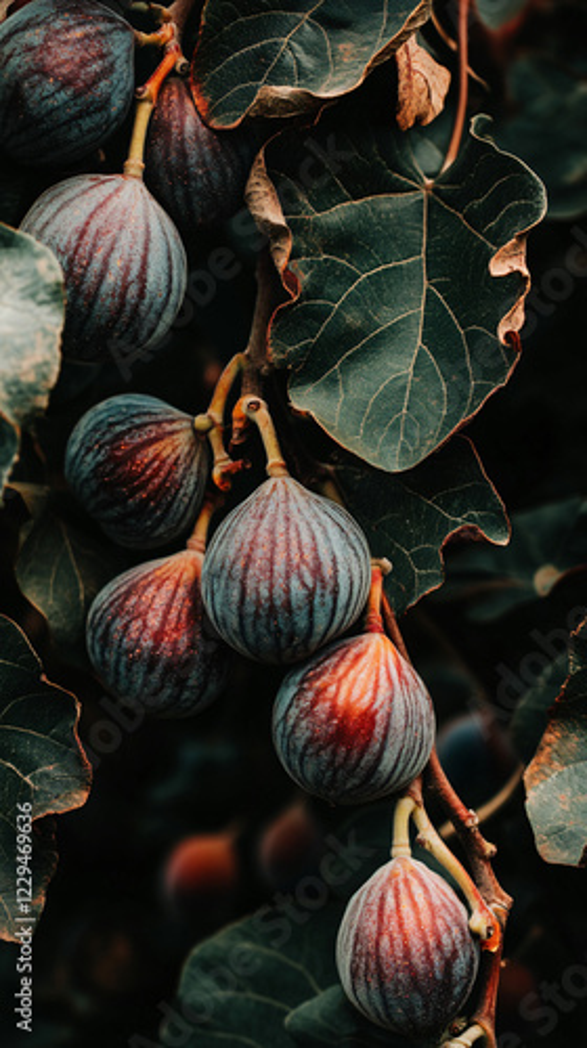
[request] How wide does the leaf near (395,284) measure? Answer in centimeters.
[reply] 6.8
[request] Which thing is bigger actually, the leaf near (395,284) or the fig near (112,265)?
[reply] leaf
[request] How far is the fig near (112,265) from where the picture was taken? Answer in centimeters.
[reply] 43.5
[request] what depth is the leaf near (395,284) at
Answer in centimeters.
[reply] 47.2
